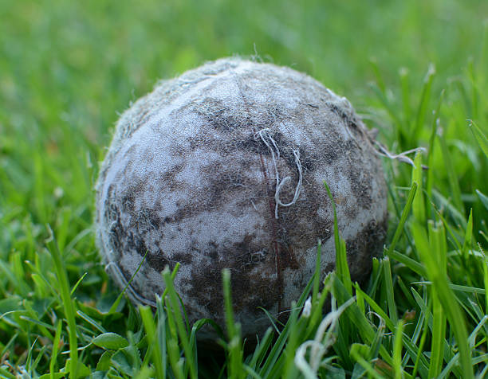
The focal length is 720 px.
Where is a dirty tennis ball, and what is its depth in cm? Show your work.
Location: (237, 189)
Edges: (96, 223), (378, 158)
Size in the image = √((378 - 96)² + (223 - 158)²) = 289 px
Real size ≈ 6.5 cm
Distance = focal length × real size / size in the image = 720 × 6.5 / 289 = 16.2 cm
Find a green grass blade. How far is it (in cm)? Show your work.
Location: (403, 217)
Edges: (388, 255), (416, 182)
Size in the image = √((416 - 388)² + (255 - 182)²) = 78 px
Real size ≈ 1.8 cm
Distance = focal length × real size / size in the image = 720 × 1.8 / 78 = 16.6 cm
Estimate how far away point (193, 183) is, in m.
0.16
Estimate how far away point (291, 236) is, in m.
0.16
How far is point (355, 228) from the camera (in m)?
0.16
